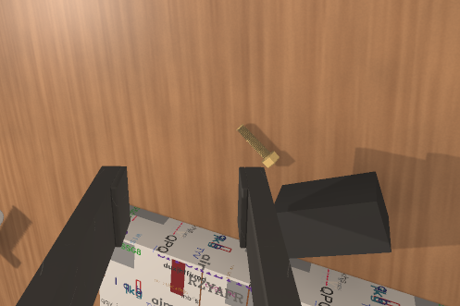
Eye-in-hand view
depth from camera for the block located at <334, 216>
In millimetres, please. A rough figure will do. Answer in JSON. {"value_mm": 157}
Sideways move to line up with the block located at <334, 216>, please. In millimetres, please. A rough figure will do. Answer in JSON. Positive means left. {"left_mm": -61}
For the gripper to line up with the block located at <334, 216>, what vertical move in the gripper's own frame is needed (millimetres)? A rough figure will do. Answer in JSON. Count down as positive. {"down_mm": 18}
how far r the fingers from the bolt located at <258, 147>
In millimetres, please. A rough figure will do. Answer in JSON. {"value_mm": 57}
